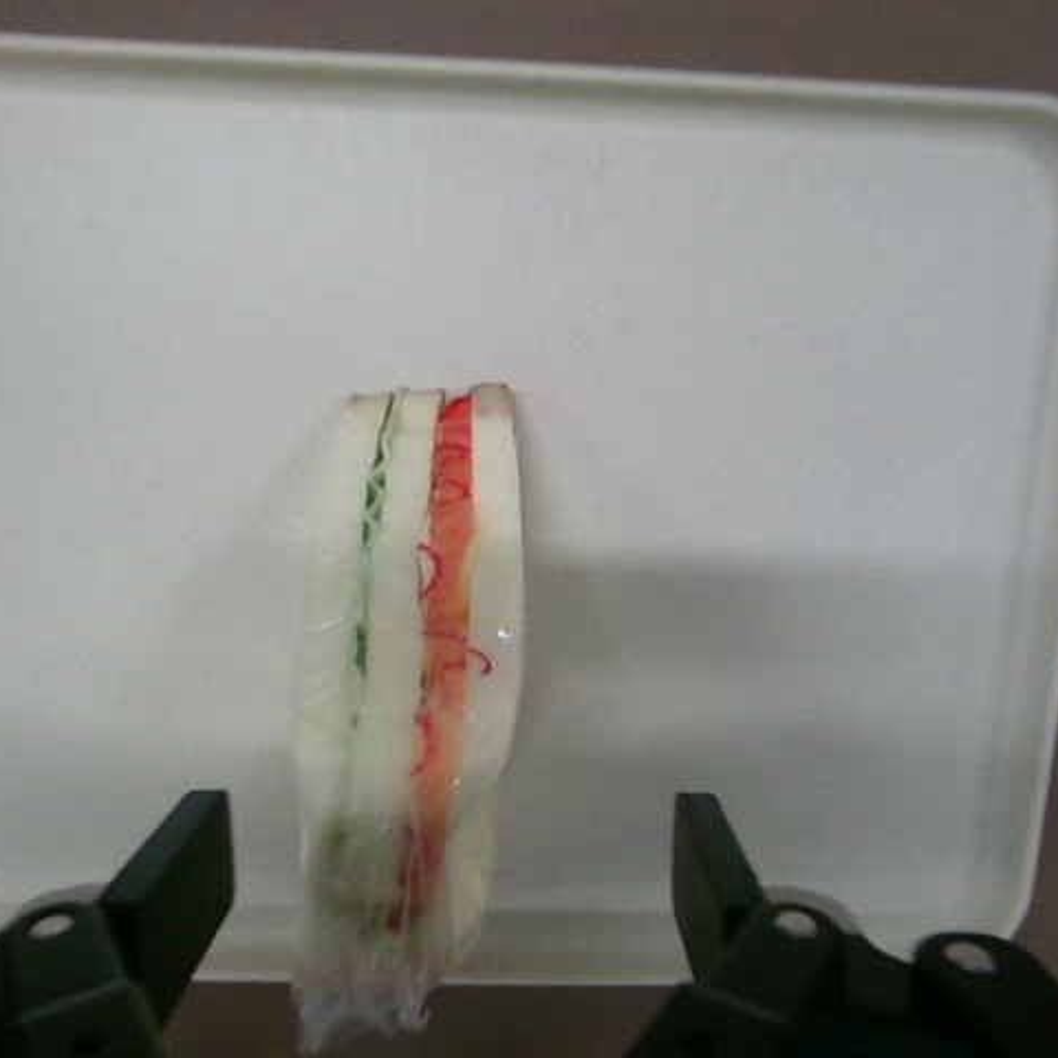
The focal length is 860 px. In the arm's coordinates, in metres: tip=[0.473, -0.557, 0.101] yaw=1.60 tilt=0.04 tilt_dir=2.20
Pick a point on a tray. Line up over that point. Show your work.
Tray: at (796, 320)
Spot straight below the gripper: (460, 779)
Error right in the picture: about 0.097 m
Error up in the picture: about 0.102 m
Picture right, in the arm's axes = (cos(yaw), sin(yaw)) = (cos(1.60), sin(1.60)) = (-0.029, 1.000)
Picture up, in the arm's axes = (-sin(yaw), cos(yaw)) = (-1.000, -0.029)
Move = error right * picture right + error up * picture up = 0.097 * (-0.029, 1.000) + 0.102 * (-1.000, -0.029) = (-0.105, 0.094) m
Target = tip + move = (0.473, -0.557) + (-0.105, 0.094) = (0.368, -0.463) m
Length of the move = sqrt((-0.105)^2 + 0.094^2) = 0.141 m
Lined up already (within 0.02 m)? 0.141 >= 0.02, so no
